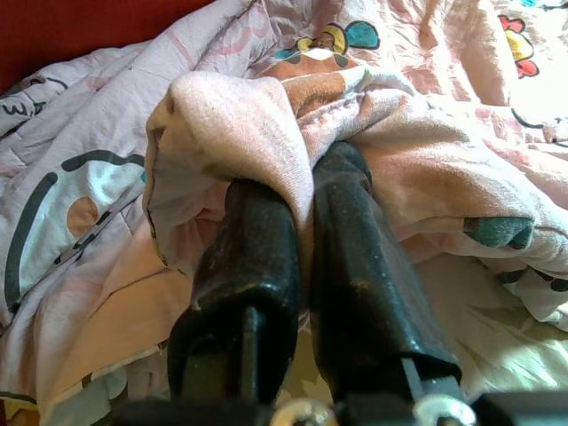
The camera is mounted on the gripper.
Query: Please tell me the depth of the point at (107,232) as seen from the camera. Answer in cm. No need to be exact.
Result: 32 cm
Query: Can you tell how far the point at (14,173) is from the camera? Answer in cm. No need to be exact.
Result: 30 cm
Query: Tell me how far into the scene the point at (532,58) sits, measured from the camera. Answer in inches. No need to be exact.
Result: 18 in
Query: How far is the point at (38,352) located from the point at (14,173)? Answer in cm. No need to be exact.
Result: 15 cm
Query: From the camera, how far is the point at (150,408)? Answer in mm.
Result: 50 mm
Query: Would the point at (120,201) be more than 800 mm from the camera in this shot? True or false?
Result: false
